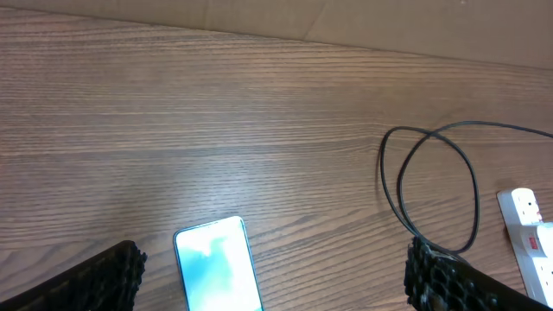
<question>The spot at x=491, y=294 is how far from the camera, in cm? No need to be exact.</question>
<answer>Estimated at 6 cm.</answer>
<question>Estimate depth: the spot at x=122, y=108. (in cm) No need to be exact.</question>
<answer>Roughly 32 cm.</answer>
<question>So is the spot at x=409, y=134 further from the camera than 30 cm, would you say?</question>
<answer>Yep.</answer>
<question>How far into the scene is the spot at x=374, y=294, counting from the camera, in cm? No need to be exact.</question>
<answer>The spot at x=374, y=294 sits about 36 cm away.</answer>
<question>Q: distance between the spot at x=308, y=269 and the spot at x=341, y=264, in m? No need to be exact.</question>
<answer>Roughly 0.05 m in a straight line.</answer>
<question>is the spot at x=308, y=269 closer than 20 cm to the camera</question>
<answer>Nope.</answer>
